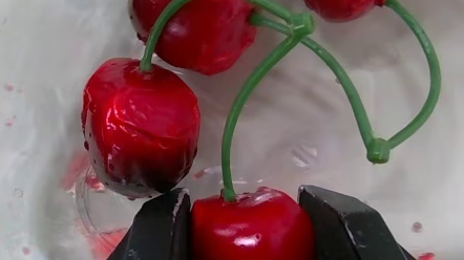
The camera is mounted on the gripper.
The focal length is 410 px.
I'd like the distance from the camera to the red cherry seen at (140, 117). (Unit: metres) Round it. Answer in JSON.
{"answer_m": 0.09}
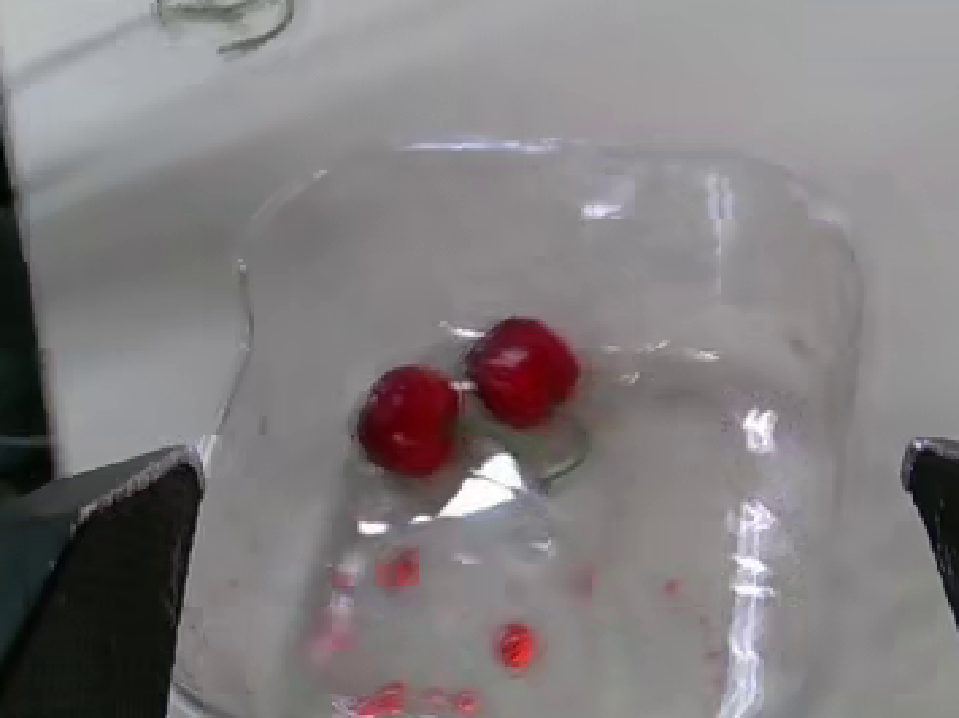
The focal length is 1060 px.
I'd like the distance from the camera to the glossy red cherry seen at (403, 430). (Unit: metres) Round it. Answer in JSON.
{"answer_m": 0.29}
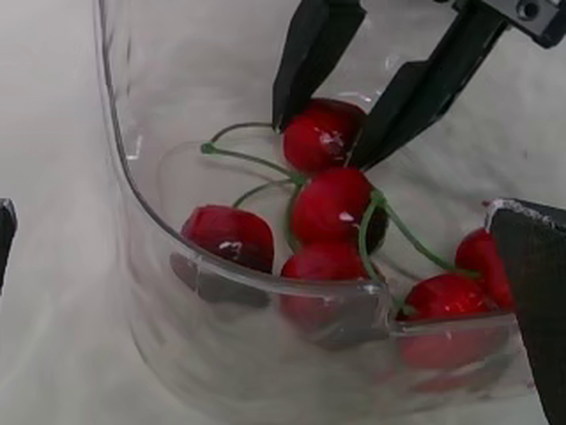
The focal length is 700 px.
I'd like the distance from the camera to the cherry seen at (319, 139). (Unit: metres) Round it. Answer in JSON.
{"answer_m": 0.24}
